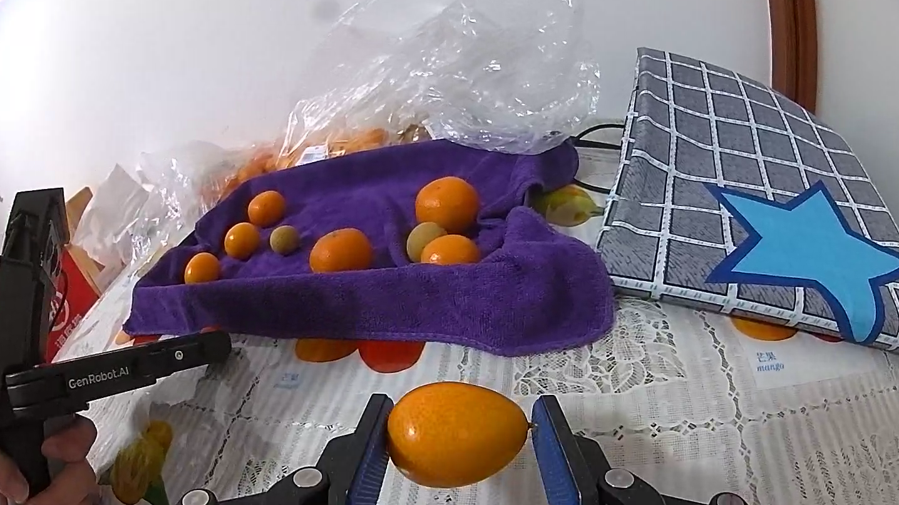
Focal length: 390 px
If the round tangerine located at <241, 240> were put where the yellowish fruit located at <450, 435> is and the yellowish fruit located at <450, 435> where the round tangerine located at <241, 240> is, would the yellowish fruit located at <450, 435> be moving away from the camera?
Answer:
yes
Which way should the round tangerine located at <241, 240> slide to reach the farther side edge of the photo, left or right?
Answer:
right
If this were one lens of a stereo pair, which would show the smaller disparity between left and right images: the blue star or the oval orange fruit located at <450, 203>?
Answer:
the oval orange fruit
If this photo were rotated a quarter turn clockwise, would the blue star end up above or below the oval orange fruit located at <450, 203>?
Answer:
below
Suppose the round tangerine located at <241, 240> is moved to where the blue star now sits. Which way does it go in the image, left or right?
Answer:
right
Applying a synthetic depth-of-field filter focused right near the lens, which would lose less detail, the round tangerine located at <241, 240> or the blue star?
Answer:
the blue star
